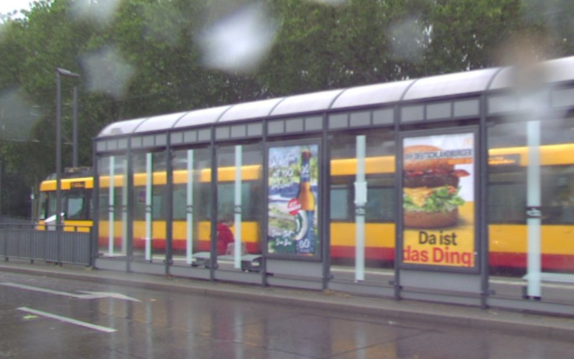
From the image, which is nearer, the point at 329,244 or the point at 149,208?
the point at 329,244

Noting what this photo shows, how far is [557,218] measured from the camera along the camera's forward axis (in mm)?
14162

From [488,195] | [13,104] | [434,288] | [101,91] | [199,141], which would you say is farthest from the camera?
[13,104]

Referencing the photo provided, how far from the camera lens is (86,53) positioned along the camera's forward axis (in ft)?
156

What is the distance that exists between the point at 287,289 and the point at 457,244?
11.3 ft

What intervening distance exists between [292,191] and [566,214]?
6.91m

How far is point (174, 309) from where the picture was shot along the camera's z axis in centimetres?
1289

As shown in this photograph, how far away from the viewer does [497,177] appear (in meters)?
8.26

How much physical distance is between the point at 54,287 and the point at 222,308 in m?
3.57

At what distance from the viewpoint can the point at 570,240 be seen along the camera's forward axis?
45.8 ft

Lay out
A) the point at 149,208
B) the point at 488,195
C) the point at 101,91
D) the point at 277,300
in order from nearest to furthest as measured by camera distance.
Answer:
1. the point at 488,195
2. the point at 277,300
3. the point at 149,208
4. the point at 101,91

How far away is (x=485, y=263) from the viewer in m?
8.29

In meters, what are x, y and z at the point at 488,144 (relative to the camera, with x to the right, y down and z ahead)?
(2.56, -0.44, 8.31)

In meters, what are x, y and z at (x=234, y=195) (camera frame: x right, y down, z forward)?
(-0.88, 0.27, 11.75)

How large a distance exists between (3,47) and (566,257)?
4596 centimetres

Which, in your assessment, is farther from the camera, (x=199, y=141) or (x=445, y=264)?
(x=199, y=141)

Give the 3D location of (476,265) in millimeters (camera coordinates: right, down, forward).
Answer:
(2444, 1070, 8389)

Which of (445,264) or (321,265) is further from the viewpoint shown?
(321,265)

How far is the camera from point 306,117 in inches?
419

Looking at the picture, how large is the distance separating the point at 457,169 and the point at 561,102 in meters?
1.59

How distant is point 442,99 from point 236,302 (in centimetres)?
445

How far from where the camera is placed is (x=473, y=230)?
841cm

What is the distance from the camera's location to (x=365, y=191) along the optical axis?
9.73 meters
